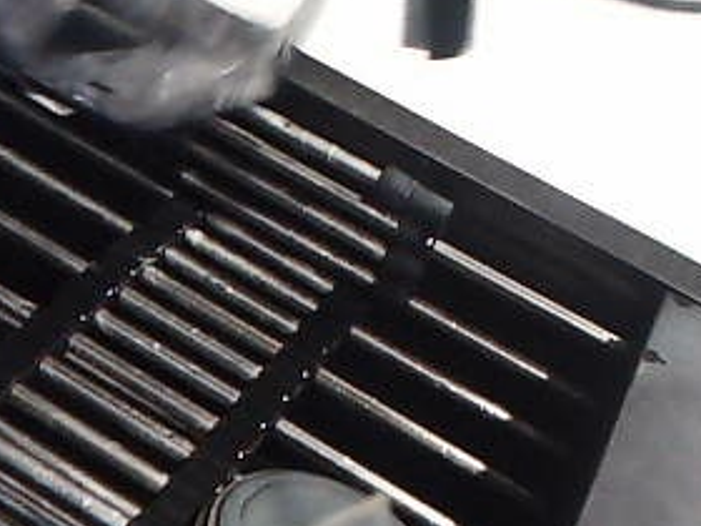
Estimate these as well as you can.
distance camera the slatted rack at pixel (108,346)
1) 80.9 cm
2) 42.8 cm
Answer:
2
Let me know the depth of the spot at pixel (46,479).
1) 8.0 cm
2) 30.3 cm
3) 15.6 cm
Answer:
2
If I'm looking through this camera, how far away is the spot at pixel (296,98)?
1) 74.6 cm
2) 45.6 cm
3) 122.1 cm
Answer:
2
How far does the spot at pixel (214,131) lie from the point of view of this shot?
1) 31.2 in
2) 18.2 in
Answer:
2
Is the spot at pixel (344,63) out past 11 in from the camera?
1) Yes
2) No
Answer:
1
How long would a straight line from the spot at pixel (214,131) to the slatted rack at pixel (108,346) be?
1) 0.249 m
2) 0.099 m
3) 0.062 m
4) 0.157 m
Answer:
2
